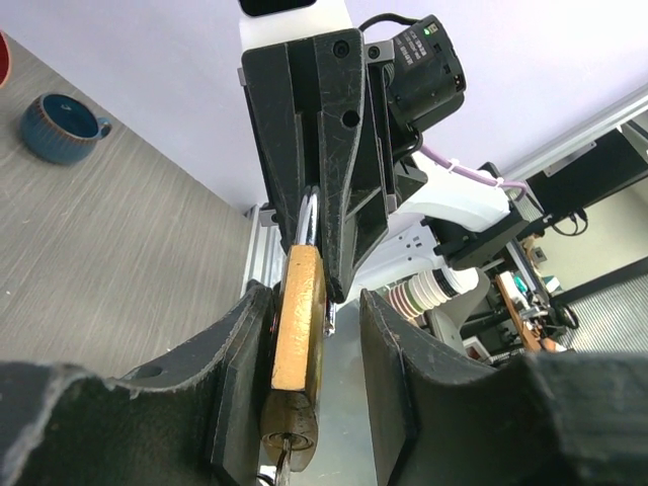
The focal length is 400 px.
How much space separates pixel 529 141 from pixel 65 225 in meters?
0.826

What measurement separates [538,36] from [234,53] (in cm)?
50.7

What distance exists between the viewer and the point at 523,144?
2.648 feet

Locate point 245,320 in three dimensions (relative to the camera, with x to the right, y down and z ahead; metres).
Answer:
(-0.021, 0.020, 0.106)

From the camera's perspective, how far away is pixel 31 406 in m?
0.032

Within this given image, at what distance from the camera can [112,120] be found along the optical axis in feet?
2.195

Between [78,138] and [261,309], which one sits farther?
[78,138]

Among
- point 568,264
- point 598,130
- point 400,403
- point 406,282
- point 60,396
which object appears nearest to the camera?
point 60,396

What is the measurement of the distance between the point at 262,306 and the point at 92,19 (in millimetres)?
711

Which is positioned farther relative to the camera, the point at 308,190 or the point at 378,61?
the point at 378,61

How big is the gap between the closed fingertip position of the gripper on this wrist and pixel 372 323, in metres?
0.041

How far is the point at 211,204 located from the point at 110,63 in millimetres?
287

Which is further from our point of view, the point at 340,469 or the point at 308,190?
the point at 340,469

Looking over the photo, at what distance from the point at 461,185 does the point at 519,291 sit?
3.180m

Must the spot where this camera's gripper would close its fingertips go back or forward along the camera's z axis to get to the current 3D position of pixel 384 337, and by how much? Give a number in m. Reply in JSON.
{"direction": "back", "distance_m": 0.054}

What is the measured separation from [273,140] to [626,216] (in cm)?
502.1

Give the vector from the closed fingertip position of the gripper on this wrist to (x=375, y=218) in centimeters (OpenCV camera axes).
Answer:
(3.0, -3.3, 6.6)

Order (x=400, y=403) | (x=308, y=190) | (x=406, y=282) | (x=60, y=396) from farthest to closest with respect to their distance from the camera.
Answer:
(x=406, y=282) → (x=308, y=190) → (x=400, y=403) → (x=60, y=396)

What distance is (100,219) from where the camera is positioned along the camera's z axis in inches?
21.73

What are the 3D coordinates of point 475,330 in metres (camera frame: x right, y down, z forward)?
(1.375, 0.781, 3.621)

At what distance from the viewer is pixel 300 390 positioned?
10.7 centimetres

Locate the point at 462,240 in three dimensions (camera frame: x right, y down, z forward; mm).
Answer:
(179, -6, 519)

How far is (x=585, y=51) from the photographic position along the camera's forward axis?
0.677m

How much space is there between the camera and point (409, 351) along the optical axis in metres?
0.085

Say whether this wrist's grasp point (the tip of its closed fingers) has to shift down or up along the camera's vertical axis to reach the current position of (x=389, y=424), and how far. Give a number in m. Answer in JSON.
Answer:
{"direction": "down", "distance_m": 0.021}

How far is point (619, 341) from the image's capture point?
3.789 m

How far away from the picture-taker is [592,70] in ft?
2.307
